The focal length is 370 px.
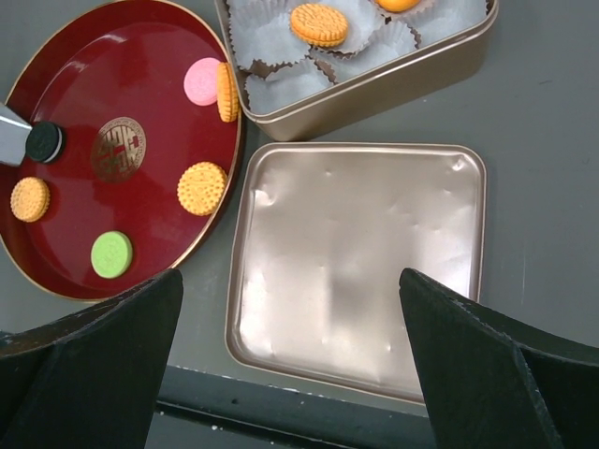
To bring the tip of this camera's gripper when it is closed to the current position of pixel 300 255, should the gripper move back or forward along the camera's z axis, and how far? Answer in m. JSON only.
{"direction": "forward", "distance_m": 0.155}

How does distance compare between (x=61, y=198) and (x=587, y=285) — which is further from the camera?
(x=61, y=198)

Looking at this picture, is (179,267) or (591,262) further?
(179,267)

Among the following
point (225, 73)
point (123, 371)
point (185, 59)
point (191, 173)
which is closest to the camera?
point (123, 371)

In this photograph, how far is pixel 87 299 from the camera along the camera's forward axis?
1.086 feet

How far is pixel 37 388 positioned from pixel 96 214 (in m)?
0.343

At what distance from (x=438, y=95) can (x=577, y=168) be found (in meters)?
0.111

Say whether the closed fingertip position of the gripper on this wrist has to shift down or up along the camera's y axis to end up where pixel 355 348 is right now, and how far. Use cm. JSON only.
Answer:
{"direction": "down", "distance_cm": 7.3}

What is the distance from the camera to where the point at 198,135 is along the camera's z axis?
344mm

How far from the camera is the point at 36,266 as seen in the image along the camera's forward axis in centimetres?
36.7

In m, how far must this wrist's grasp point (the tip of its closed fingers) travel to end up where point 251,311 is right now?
0.172

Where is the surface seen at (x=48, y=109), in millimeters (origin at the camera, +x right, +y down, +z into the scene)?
(-282, -132, 407)

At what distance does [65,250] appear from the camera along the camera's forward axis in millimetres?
372

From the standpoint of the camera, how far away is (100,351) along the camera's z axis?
8.6cm

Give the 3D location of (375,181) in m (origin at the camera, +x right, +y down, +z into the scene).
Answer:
(0.061, -0.037, 0.293)

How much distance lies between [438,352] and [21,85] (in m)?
0.480

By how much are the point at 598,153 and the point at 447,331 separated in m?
0.236

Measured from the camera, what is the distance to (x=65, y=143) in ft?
1.292

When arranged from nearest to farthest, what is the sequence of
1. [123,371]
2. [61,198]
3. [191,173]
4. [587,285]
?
[123,371]
[587,285]
[191,173]
[61,198]

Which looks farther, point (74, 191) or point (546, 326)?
point (74, 191)

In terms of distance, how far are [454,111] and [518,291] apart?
142 millimetres

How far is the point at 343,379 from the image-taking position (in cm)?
28.0

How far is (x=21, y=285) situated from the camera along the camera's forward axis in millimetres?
392

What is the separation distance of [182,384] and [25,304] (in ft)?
0.664

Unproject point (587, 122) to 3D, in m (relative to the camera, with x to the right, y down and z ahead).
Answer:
(0.203, -0.075, 0.256)

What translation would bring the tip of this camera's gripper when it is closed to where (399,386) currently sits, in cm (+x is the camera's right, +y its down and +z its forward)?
(7.7, 9.7, 11.9)

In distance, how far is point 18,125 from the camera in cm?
39.3
